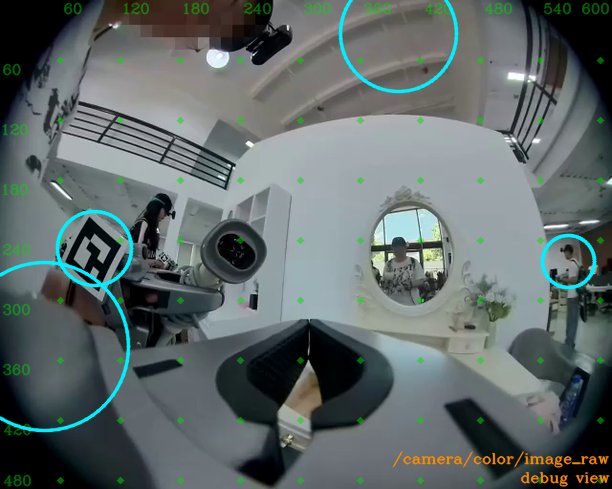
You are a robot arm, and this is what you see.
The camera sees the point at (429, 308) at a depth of 55.6 cm.
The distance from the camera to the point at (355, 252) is 88.2 cm.
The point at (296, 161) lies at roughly 146.9 cm from the camera.
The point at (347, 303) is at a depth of 85.1 cm.
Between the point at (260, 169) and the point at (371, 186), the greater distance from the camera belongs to the point at (260, 169).
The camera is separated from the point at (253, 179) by 206.9 cm.
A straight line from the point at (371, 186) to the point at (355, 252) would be 46.0 cm long.
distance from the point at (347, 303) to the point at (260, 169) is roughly 216.5 cm
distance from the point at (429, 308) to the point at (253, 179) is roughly 250.5 cm
